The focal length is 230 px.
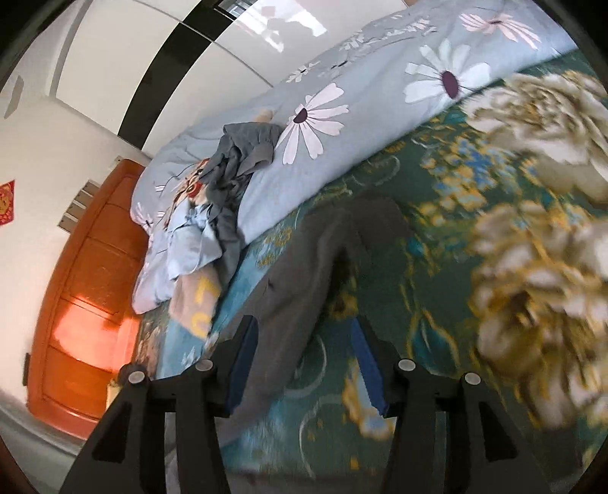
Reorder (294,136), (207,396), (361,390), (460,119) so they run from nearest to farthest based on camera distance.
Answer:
(207,396) → (361,390) → (460,119) → (294,136)

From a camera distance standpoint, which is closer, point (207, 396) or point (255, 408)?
point (207, 396)

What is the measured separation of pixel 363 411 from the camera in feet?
0.560

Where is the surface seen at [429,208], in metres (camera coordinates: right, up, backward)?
(0.129, 0.054, -0.210)

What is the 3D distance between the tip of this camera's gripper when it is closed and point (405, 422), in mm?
85

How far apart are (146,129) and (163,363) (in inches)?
67.06

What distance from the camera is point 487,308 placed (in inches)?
5.34

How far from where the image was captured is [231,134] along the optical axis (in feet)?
1.421

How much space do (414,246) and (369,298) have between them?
68 mm

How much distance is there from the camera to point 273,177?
396 millimetres

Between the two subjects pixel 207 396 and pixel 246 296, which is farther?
pixel 246 296

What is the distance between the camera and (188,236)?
430 millimetres

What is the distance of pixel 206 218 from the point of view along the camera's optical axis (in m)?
0.421

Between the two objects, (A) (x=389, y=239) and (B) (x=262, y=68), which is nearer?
(A) (x=389, y=239)

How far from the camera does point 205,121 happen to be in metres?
0.912

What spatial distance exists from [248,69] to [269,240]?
134.3 centimetres

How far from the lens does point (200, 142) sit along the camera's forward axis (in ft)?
2.660

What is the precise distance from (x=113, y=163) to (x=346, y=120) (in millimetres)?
1856

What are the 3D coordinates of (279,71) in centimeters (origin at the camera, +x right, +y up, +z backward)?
(-14.8, 117.1, -108.0)

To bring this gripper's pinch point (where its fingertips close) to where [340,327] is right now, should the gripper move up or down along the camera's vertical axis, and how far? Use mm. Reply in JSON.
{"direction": "down", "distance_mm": 32}

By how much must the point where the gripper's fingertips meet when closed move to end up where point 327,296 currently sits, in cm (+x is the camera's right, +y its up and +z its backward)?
(2.7, -0.3, -13.4)

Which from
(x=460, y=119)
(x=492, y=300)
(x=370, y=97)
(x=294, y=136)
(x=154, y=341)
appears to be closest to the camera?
(x=492, y=300)

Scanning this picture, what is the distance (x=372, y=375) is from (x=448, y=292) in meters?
0.129

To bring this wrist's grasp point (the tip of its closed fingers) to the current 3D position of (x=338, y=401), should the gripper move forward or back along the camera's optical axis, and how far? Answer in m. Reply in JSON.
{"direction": "forward", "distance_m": 0.063}

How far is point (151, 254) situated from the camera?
891mm

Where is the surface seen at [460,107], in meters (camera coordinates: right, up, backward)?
(0.219, 0.215, -0.215)

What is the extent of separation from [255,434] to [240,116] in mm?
1070
